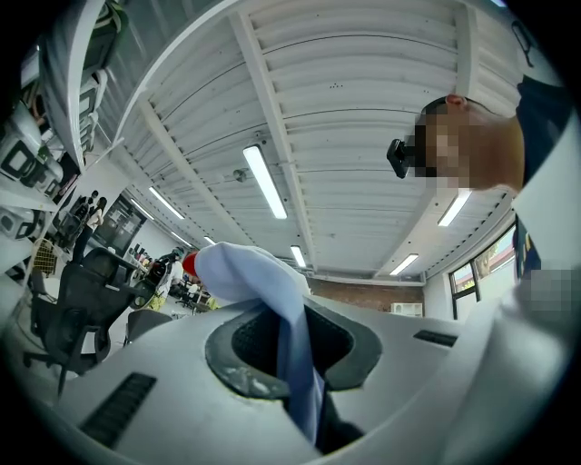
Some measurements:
Of the spot at pixel (317, 121) and the spot at pixel (337, 292), the one sitting further away is the spot at pixel (337, 292).
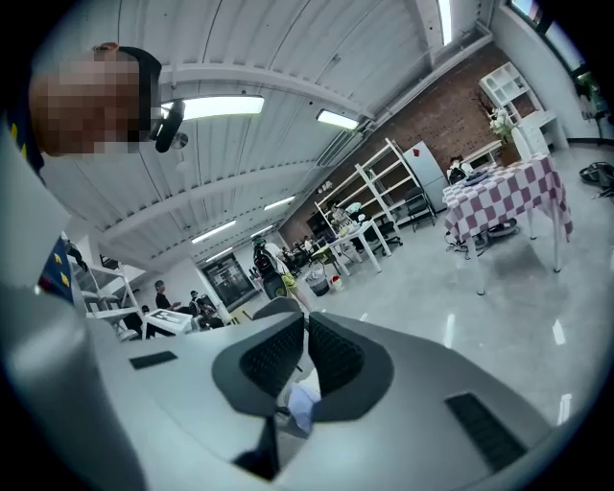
Of the spot at pixel (369, 221) and the spot at pixel (415, 297), the one sitting further away is the spot at pixel (369, 221).
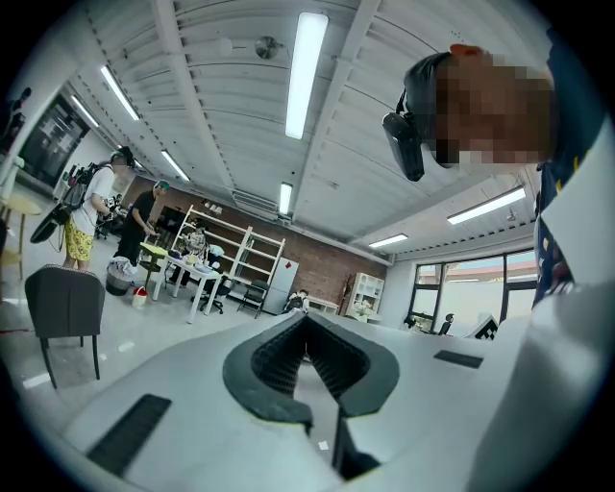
Of the spot at pixel (382, 186) and the spot at pixel (225, 230), the one sitting further away is the spot at pixel (225, 230).
